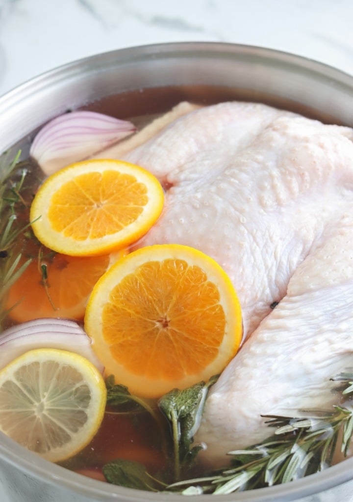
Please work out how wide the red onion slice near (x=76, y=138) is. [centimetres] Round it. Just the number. 3
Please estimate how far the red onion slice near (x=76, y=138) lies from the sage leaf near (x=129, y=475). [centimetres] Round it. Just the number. 23
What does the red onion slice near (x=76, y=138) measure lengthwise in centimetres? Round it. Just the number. 6
